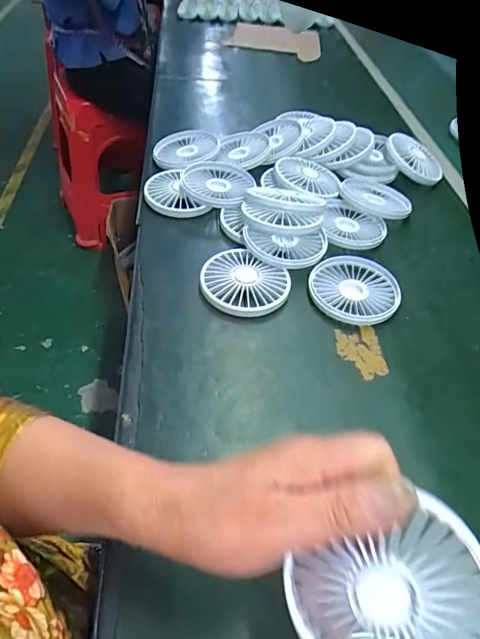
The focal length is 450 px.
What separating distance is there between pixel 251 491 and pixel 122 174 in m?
1.81

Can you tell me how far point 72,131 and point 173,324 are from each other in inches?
46.60

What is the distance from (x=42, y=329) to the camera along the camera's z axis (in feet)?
4.16

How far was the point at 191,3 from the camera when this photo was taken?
1.32 m

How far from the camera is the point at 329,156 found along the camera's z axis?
601mm

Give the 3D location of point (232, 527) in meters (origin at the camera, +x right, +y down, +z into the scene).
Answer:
(-0.003, 0.087, 0.188)

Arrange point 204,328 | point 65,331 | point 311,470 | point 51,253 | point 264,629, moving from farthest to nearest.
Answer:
point 51,253
point 65,331
point 204,328
point 264,629
point 311,470

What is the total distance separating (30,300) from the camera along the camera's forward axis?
1.36 meters

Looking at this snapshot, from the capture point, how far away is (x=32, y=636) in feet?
0.60

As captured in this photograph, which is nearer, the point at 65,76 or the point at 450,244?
the point at 450,244

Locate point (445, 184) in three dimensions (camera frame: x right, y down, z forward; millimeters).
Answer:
(282, -185, 613)

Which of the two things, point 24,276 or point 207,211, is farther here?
point 24,276

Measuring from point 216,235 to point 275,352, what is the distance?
0.19m

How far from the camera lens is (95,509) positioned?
0.23 metres

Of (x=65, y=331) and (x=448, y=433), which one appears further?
(x=65, y=331)

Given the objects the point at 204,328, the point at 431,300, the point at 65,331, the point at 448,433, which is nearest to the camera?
the point at 448,433

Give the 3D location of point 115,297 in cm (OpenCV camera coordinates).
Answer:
(-37.7, -6.6, 135.2)

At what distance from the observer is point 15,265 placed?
141.7 cm

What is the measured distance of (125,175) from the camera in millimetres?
1831

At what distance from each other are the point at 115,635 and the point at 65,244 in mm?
1410

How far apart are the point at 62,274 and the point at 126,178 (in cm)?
63.7

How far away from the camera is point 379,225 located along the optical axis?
53.5 centimetres

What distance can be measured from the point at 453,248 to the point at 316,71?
2.313 ft
